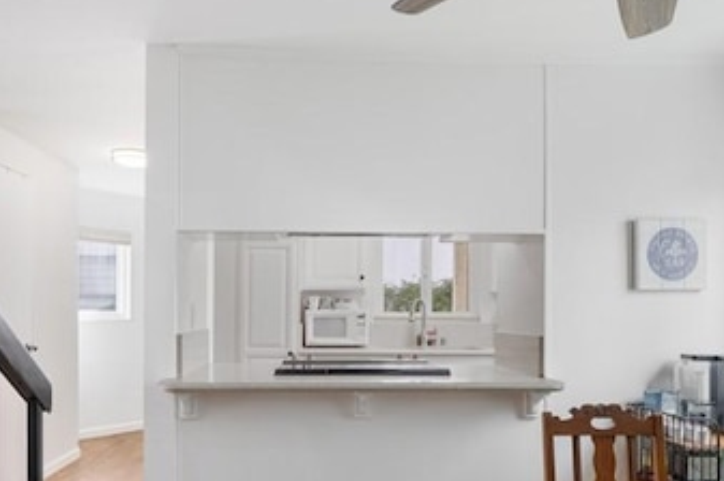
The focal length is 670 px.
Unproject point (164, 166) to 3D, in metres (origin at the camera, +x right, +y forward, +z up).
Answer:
(-0.83, 2.87, 0.30)

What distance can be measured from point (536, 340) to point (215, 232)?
4.87 feet

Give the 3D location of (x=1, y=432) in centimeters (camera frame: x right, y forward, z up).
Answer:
(-228, 409, -122)

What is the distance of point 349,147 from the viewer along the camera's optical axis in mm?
2964

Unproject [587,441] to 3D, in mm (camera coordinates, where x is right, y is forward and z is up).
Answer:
(989, 2869, -888)

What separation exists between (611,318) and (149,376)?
6.65 feet

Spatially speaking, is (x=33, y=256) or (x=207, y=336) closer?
(x=207, y=336)

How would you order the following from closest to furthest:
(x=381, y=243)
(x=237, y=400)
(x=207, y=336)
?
(x=237, y=400)
(x=207, y=336)
(x=381, y=243)

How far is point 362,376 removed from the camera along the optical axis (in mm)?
2808

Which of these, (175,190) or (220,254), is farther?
(220,254)

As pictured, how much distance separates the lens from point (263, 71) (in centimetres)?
297

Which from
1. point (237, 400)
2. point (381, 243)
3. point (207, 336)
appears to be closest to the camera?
point (237, 400)

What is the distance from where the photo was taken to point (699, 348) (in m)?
2.97

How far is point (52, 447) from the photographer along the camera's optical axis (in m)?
4.95

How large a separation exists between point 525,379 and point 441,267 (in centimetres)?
120

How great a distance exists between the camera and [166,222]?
2837mm

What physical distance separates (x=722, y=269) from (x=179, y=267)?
240 cm

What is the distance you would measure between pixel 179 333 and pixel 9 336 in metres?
1.37

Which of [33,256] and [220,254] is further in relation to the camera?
[33,256]

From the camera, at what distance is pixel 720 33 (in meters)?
2.85

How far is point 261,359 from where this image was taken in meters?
3.64

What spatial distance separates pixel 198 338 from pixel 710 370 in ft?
7.38

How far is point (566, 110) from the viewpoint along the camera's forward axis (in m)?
3.05
